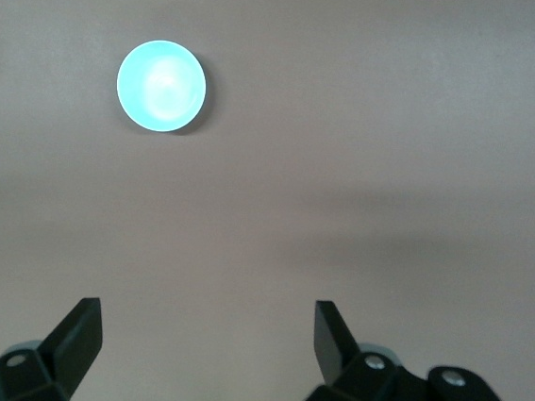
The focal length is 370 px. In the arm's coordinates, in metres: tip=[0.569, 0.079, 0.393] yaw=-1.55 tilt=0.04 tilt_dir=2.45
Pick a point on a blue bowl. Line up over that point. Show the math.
Blue bowl: pixel (162, 87)
Where the gripper would land: (232, 178)
Error right in the picture ≈ -0.098 m
Error up in the picture ≈ 0.135 m
Picture right, in the arm's axes = (cos(yaw), sin(yaw)) = (cos(-1.55), sin(-1.55)) = (0.021, -1.000)
Picture up, in the arm's axes = (-sin(yaw), cos(yaw)) = (1.000, 0.021)
Move = error right · picture right + error up · picture up = -0.098 · (0.021, -1.000) + 0.135 · (1.000, 0.021) = (0.133, 0.101) m
Goal = tip + move = (0.569, 0.079) + (0.133, 0.101) = (0.702, 0.180) m
Length of the move = √(0.133² + 0.101²) = 0.167 m
Lined up already (within 0.02 m)? 0.167 ≥ 0.02, so no
